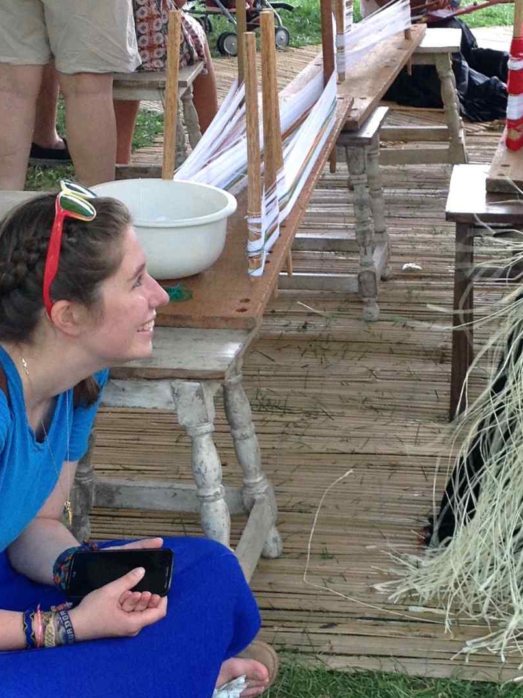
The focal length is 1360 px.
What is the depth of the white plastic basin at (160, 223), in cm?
242.8
